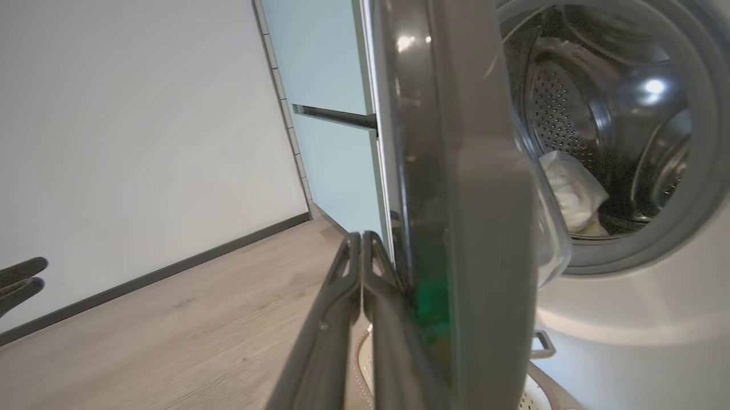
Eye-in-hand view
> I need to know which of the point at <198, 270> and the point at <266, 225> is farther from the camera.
The point at <266, 225>
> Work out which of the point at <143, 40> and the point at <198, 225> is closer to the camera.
The point at <143, 40>
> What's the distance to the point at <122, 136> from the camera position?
86.0 centimeters
